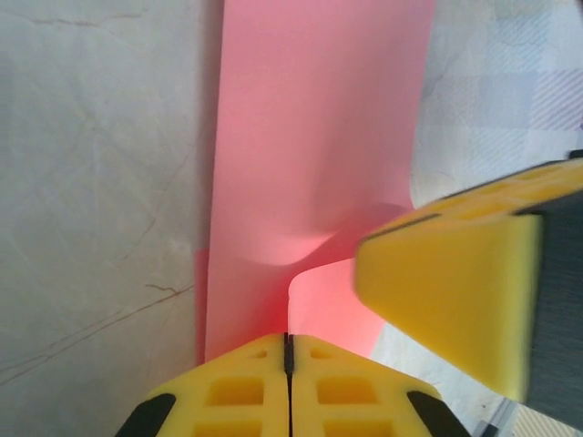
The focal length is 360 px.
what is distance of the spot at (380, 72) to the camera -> Approximately 4.6 inches
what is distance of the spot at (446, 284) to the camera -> Approximately 2.8 inches
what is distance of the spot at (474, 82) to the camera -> Approximately 7.0 inches
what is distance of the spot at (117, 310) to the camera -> Approximately 2.8 inches
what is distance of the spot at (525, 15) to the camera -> Approximately 8.4 inches
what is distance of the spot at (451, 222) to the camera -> Approximately 3.0 inches
